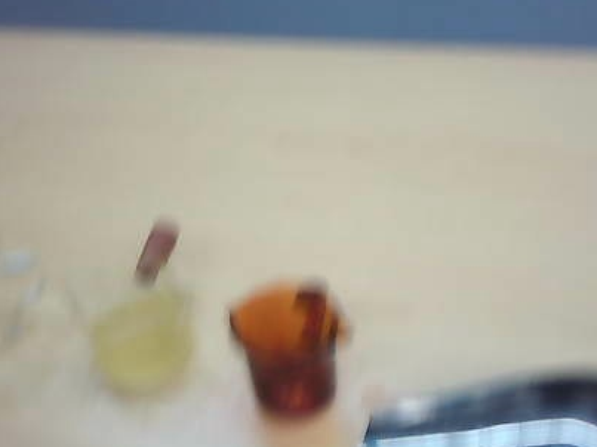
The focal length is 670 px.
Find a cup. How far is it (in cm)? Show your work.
Position in the image: (288, 327)
Endpoints: (273, 286), (318, 407)
Apparent size = sqrt((318 - 273)^2 + (407 - 286)^2) = 129 px
Actual size: about 7.3 cm
Distance = focal length * actual size / apparent size = 670 * 7.3 / 129 = 37.9 cm
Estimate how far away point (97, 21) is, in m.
1.884
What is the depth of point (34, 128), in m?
0.632
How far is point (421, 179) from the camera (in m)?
0.538
